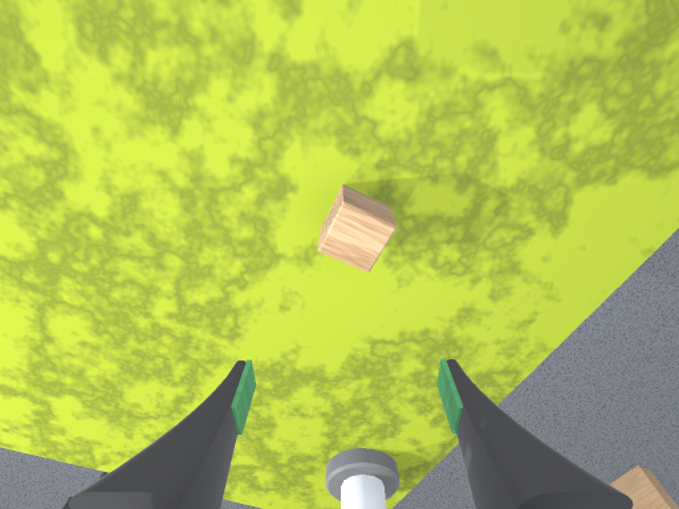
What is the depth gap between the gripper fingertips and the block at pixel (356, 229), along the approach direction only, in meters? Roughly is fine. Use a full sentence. To be level with the block at pixel (356, 229), the gripper must still advance 0.12 meters.
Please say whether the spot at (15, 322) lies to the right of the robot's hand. no
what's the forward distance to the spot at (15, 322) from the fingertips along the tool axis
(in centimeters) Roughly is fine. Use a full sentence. The axial distance from the jaws to the spot at (15, 322) is 16 centimeters.
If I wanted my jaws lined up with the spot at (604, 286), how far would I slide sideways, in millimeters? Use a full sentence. Laterally, the spot at (604, 286) lies away from the gripper tips by 225 millimeters to the right.
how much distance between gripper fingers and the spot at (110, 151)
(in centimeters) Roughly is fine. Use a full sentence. From the fingertips, the distance to the spot at (110, 151) comes to 23 centimeters.
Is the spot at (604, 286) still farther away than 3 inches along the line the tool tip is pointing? yes
